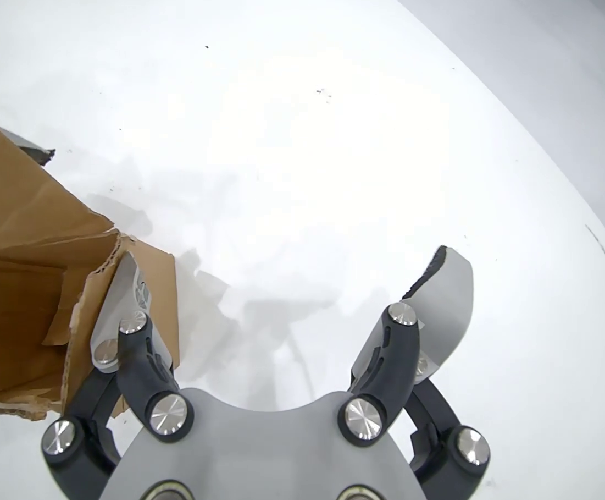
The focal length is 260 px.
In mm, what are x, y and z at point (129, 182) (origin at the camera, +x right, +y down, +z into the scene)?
(-140, -53, 192)

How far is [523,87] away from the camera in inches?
41.87

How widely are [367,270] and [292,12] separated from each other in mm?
248

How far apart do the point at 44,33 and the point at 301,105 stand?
0.259 meters

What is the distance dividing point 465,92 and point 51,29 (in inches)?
15.57

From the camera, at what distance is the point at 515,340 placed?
0.210 meters

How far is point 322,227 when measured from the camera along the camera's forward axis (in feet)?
0.671

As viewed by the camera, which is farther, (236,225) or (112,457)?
(236,225)

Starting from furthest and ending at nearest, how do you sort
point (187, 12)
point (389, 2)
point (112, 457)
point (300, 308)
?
1. point (389, 2)
2. point (187, 12)
3. point (300, 308)
4. point (112, 457)

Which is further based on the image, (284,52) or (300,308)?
(284,52)

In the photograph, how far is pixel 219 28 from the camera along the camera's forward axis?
22.0 cm

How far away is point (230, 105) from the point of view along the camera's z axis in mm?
210

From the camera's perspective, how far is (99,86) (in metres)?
0.199

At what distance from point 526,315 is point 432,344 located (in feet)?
0.638

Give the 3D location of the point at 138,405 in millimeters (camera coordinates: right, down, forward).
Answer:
(-40, 37, 59)

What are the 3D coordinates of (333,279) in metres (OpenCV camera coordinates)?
(0.019, 0.023, 0.200)

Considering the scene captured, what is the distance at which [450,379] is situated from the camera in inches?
7.86

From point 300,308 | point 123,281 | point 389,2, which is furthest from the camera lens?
point 389,2

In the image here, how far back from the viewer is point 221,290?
0.189m

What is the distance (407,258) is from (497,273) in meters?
0.075

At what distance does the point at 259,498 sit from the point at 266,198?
0.178 meters

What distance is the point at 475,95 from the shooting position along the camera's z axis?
23.8cm

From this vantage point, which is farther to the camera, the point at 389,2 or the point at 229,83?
the point at 389,2
